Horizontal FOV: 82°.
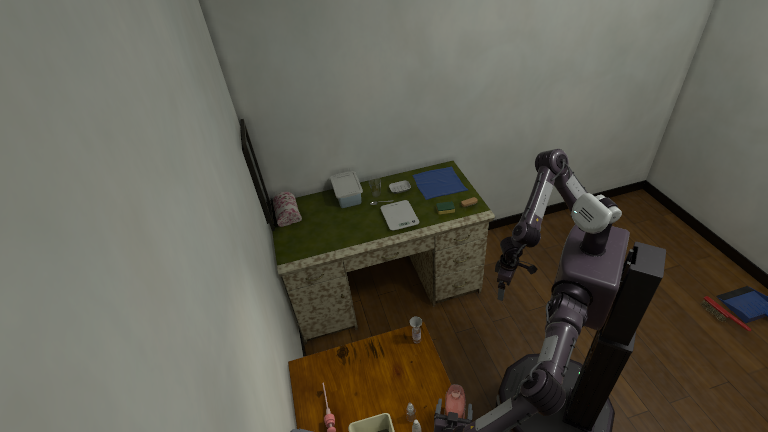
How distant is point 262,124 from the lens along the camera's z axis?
2348 mm

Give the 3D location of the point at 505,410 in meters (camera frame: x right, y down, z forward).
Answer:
(0.331, 0.530, 1.199)

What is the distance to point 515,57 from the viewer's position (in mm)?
2524

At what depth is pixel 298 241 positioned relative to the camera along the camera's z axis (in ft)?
7.854

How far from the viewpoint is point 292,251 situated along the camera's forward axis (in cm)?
233.9

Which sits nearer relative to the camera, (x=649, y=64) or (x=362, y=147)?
(x=362, y=147)

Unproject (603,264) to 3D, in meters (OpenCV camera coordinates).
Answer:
(0.699, 0.154, 1.401)

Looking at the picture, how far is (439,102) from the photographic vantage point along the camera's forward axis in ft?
8.426

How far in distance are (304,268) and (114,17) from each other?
1.634 metres

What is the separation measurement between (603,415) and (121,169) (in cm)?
220.1

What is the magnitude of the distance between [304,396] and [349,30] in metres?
1.686

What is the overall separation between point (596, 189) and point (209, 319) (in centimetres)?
329.7

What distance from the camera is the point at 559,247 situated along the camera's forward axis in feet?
10.447

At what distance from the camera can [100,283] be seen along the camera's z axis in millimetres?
490

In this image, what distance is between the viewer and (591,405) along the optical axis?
1855 millimetres

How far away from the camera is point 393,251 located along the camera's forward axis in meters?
2.416

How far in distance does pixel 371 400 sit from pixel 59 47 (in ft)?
4.877

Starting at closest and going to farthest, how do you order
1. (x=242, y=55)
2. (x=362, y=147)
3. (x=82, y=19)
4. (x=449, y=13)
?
1. (x=82, y=19)
2. (x=242, y=55)
3. (x=449, y=13)
4. (x=362, y=147)

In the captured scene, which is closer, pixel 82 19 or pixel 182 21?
pixel 82 19

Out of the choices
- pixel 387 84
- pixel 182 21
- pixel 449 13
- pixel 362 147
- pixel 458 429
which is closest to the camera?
pixel 458 429

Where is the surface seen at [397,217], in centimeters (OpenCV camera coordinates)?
(7.5, 0.8, 245.0)

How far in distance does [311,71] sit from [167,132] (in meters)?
1.451

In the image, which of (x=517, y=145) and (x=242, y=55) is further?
(x=517, y=145)
